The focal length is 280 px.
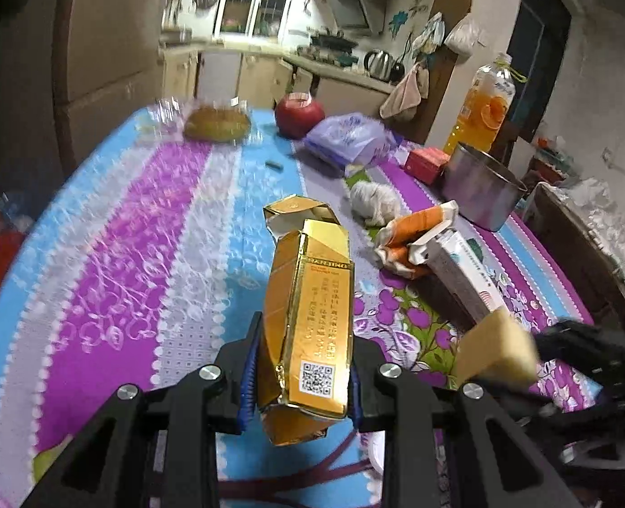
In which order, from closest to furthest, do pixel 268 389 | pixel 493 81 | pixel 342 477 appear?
pixel 268 389 < pixel 342 477 < pixel 493 81

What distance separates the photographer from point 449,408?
2.50 inches

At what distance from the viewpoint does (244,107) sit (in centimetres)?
36.7

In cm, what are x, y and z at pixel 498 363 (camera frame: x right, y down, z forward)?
(9.0, 5.2, 10.3)

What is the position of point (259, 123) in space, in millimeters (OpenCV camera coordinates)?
(-90, -226, 434)

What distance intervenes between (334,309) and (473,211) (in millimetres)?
363

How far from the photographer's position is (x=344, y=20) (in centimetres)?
180.2

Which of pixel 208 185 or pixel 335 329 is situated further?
pixel 208 185

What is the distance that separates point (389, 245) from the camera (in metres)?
0.23

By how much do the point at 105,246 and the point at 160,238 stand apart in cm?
4.9

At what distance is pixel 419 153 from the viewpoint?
1.327 ft

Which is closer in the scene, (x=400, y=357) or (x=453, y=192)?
(x=400, y=357)

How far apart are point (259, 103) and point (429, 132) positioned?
1905 millimetres

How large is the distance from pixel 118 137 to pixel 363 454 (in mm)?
465

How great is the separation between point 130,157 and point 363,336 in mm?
328

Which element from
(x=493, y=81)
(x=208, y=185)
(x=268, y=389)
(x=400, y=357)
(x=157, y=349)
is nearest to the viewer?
(x=268, y=389)

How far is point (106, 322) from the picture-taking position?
0.14m

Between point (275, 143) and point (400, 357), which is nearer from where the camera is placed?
point (400, 357)

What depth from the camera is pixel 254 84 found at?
2352mm

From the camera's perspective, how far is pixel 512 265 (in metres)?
0.32

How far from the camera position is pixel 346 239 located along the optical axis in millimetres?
119

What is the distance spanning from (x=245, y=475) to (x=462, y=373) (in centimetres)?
12.4

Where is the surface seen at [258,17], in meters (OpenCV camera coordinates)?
(-0.587, -2.721, 2.270)
